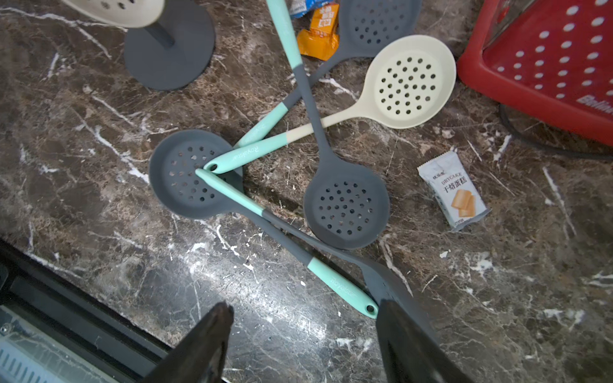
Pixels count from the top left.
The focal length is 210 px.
- Do you know how wide the snack packet at (454, 190) is? Answer in mm. Number only.
= 47
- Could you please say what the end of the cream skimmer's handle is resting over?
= A grey skimmer's head
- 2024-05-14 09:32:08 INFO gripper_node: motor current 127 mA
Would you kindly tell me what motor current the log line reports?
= The log line reports a motor current of 127 mA.
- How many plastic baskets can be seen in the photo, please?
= There is one plastic basket.
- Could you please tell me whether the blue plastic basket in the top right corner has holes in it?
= The basket does have holes, but it is red rather than blue.
